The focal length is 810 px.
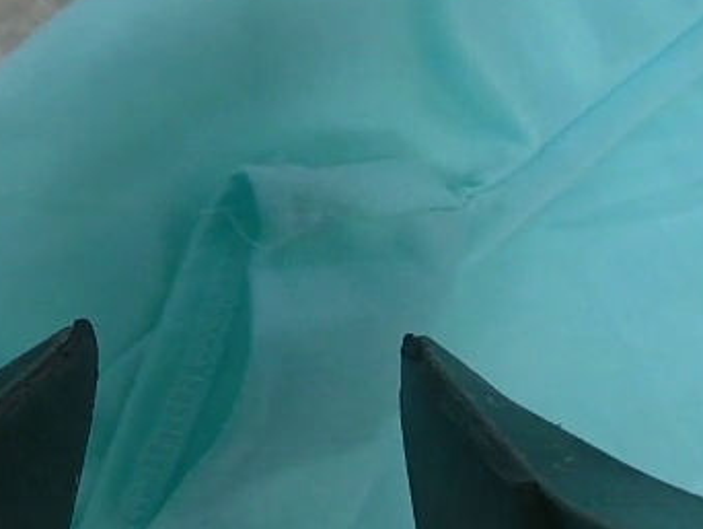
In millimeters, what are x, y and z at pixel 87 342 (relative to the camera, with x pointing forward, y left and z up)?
(141, 47, -14)

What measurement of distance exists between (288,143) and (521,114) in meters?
0.062

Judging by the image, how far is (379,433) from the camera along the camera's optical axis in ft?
0.658

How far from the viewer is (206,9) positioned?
17.5 centimetres

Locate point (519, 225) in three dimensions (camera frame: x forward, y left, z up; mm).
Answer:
(213, -43, 10)

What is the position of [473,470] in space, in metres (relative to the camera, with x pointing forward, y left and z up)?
(0.097, -0.014, -0.024)

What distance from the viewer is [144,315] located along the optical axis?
0.179 m

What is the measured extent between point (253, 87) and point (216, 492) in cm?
9.4

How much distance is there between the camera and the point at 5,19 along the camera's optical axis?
0.167m

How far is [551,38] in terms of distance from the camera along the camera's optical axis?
20.8 centimetres

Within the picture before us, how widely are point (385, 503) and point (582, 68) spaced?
0.123m

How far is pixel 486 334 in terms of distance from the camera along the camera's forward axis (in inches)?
8.41

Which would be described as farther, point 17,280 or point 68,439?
point 17,280

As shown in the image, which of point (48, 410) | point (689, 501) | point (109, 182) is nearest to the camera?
point (689, 501)

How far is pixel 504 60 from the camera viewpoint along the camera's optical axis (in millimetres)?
203

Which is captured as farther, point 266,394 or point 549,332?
point 549,332

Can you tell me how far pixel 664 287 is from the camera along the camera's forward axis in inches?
9.11

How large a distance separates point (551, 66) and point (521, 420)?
129 mm

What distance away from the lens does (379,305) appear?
0.632 ft

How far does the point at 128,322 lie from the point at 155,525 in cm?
4.8

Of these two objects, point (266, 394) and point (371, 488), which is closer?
point (266, 394)

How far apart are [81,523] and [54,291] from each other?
5.3cm

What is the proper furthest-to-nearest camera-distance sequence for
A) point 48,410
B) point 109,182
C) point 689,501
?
point 109,182 > point 48,410 > point 689,501
